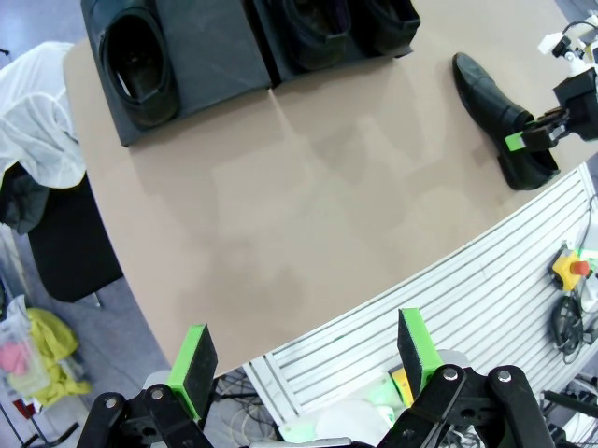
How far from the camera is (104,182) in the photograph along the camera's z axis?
440mm

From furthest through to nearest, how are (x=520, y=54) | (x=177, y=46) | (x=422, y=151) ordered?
(x=520, y=54)
(x=422, y=151)
(x=177, y=46)

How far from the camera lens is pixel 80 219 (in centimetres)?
89.9

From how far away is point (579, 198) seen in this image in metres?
0.723

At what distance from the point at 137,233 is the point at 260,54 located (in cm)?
30.0

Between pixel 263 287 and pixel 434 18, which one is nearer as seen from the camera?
pixel 263 287

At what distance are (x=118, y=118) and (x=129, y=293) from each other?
3.749ft

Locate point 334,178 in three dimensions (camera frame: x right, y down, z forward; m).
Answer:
(0.050, -0.074, 0.488)

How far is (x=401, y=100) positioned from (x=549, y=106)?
38.7cm

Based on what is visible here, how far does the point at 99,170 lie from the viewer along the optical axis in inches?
17.30

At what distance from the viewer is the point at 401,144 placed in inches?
19.88

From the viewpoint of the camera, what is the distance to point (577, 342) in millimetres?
667

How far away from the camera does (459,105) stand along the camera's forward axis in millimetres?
525

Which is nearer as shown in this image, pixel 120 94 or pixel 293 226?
pixel 120 94

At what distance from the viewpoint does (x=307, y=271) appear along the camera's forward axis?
477 mm

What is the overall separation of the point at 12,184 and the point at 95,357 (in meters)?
0.903

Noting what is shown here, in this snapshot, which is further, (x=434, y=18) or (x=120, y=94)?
(x=434, y=18)

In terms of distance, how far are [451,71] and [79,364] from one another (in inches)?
69.37

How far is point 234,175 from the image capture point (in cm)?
46.8

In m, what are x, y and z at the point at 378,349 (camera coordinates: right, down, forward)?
(0.154, 0.237, 0.630)

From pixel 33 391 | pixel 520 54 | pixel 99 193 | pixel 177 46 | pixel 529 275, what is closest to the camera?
pixel 177 46

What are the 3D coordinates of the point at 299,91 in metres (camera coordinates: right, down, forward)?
(-0.002, -0.211, 0.486)

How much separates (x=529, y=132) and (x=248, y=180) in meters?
0.415
